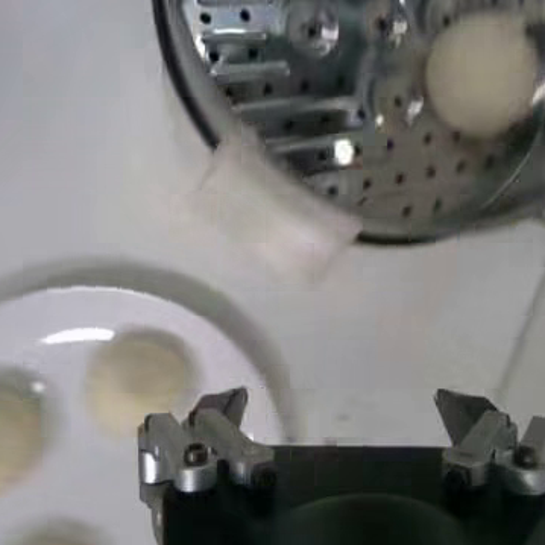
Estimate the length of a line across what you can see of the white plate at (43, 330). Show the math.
True size ≈ 18.4 cm
Opposite edges: (63, 289), (63, 524)
Size in the image = 524 - 289 = 235 px
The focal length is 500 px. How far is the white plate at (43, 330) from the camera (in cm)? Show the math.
Distance = focal length * true size / size in the image = 500 * 18.4 / 235 = 39.1 cm
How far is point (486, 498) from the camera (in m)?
0.14
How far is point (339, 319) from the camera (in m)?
0.45
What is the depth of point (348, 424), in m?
0.45
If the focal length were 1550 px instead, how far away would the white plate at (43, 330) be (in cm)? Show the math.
Distance = focal length * true size / size in the image = 1550 * 18.4 / 235 = 121.4 cm
